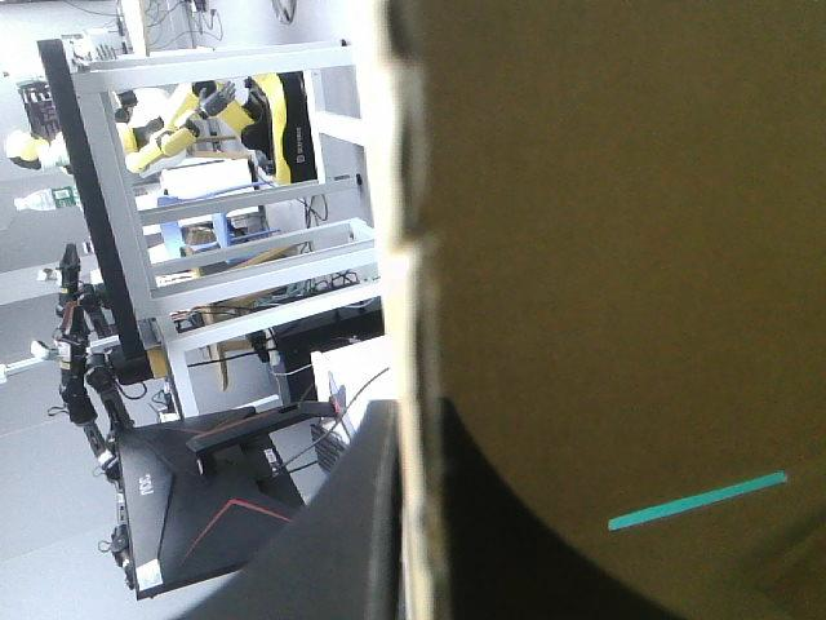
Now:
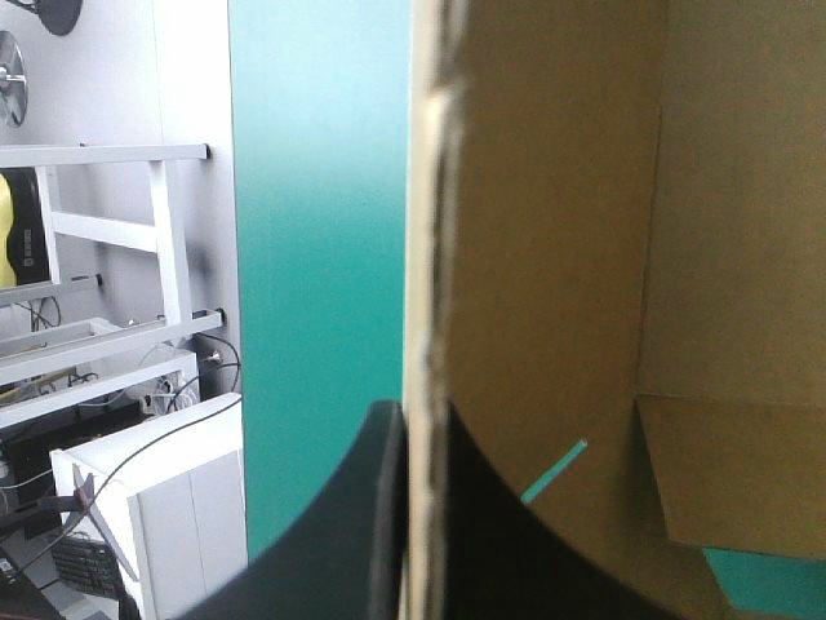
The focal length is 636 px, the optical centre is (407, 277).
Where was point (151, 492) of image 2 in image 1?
hidden
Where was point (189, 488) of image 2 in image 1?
hidden
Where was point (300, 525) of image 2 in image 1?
on the gripper
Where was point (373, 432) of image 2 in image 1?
on the gripper
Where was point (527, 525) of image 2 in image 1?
on the gripper
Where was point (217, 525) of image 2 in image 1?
hidden
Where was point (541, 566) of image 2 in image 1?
on the gripper
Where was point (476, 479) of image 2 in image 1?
on the gripper
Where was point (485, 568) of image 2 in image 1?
on the gripper
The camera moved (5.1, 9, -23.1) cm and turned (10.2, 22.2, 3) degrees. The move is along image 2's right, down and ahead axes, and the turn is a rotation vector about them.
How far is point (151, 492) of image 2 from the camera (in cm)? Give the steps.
Match in image 1: hidden, so can't triangulate
Estimated depth ~ 161.7 cm
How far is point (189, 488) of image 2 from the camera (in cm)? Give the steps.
Match in image 1: hidden, so can't triangulate
Estimated depth ~ 167.7 cm
